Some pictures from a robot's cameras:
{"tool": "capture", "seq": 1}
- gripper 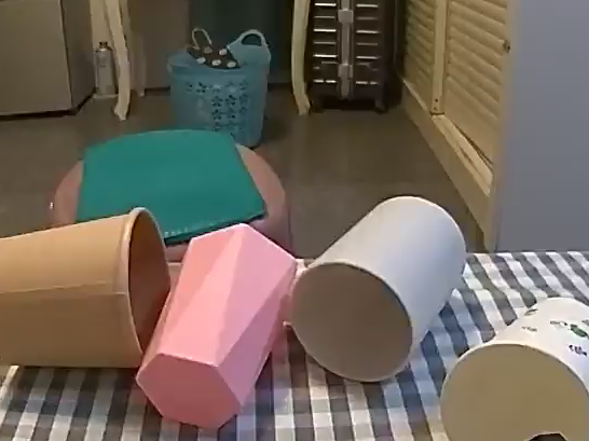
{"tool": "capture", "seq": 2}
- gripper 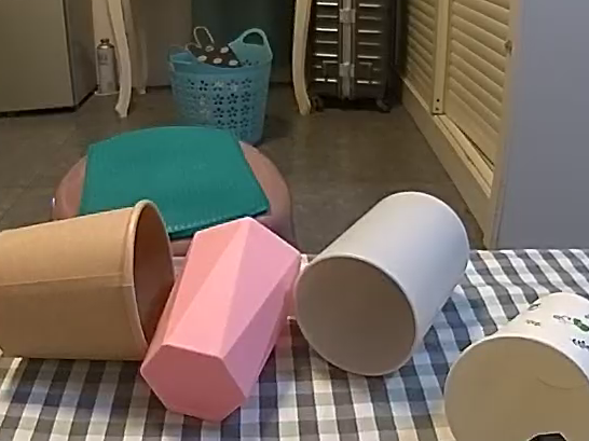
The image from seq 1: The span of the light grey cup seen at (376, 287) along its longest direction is 11.3 centimetres.
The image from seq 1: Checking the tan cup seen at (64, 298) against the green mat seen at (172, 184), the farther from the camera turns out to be the green mat.
